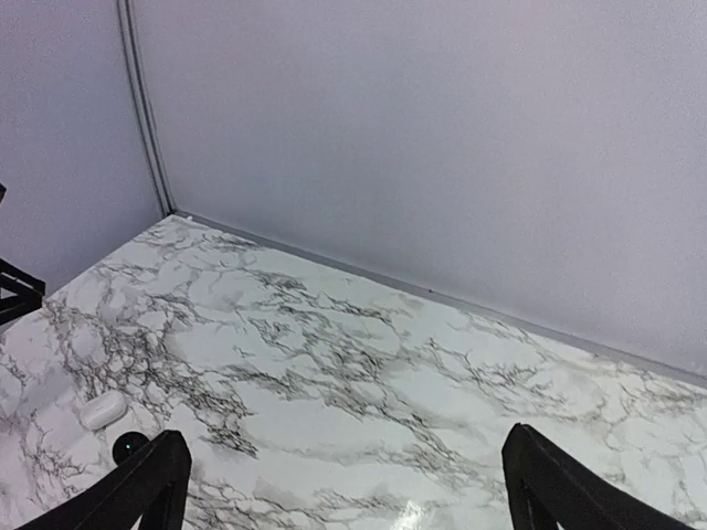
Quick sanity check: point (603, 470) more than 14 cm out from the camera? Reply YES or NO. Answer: YES
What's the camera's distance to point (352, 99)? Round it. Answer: Estimated at 49 cm.
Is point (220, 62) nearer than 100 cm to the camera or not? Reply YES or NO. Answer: YES
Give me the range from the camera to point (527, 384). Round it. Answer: About 41 cm.
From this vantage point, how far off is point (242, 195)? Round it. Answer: The depth is 71 cm.
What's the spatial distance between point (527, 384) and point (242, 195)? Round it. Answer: It's about 58 cm.
